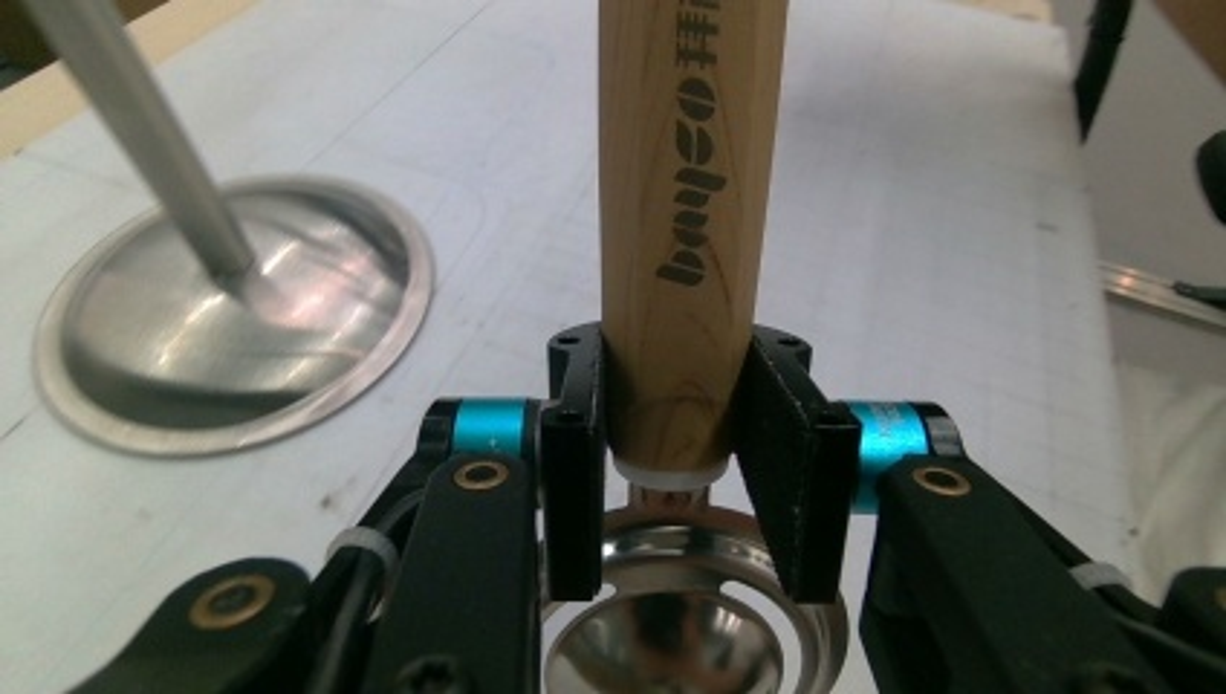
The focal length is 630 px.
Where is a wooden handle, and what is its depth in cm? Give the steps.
Position in the image: (692, 50)
Edge pixels: (602, 244), (759, 244)
Size in pixels = 759 - 602 = 157 px
Actual size ≈ 2.0 cm
Depth = focal length × actual size / size in pixels = 630 × 2.0 / 157 = 8.0 cm
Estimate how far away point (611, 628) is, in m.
0.091
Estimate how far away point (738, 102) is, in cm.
7.5
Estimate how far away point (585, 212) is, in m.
0.300
